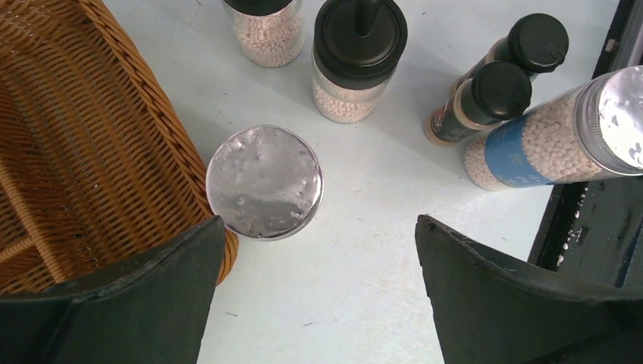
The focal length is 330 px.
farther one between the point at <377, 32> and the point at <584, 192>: point at <584, 192>
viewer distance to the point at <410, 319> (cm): 30.1
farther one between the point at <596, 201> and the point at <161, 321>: point at <596, 201>
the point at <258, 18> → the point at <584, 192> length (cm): 34.0
